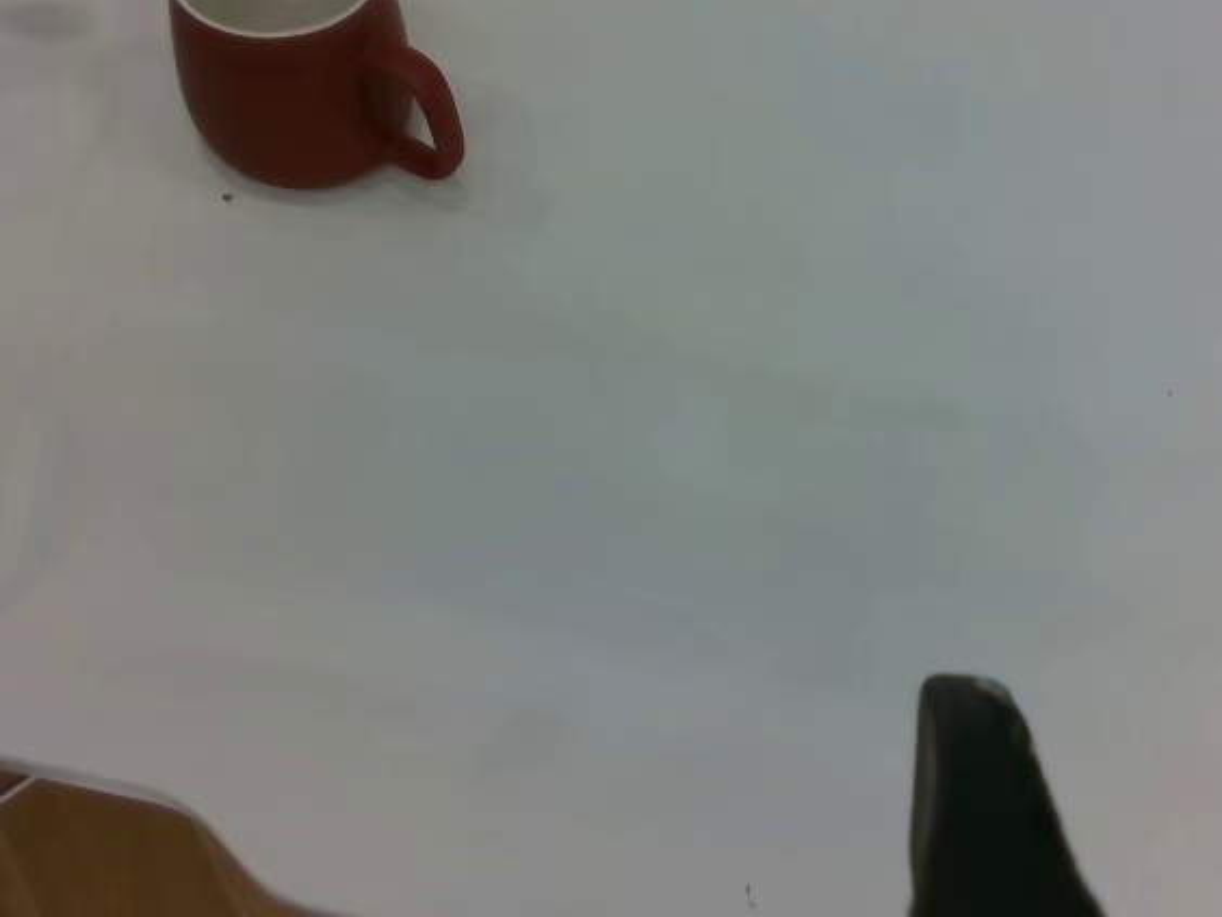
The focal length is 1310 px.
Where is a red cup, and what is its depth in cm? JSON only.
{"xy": [291, 68], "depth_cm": 51.8}
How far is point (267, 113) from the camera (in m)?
0.536
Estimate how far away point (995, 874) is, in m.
0.091
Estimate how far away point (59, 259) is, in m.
0.554
